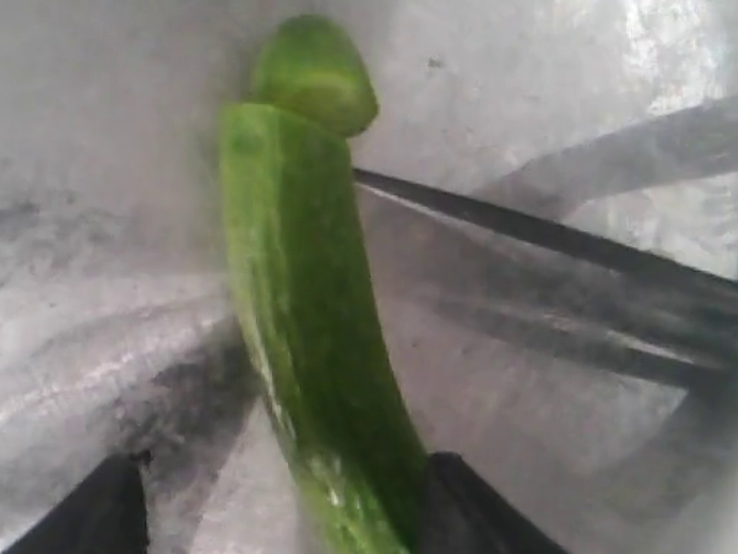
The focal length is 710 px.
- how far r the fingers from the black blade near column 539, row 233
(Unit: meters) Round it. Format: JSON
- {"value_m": 0.08}
